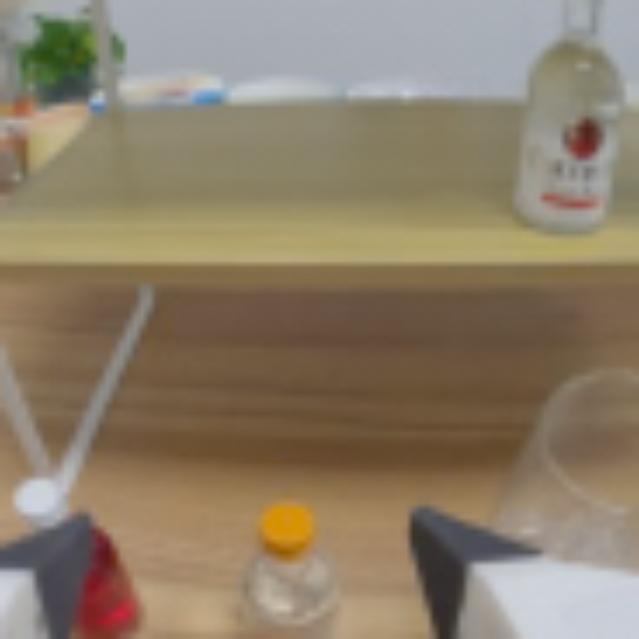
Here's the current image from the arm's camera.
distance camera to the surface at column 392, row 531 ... 11.8 inches.
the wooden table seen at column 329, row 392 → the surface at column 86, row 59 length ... 46.6 inches.
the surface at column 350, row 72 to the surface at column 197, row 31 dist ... 21.1 inches.
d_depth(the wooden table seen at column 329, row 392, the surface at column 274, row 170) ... 4.4 inches.
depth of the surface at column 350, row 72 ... 75.1 inches.
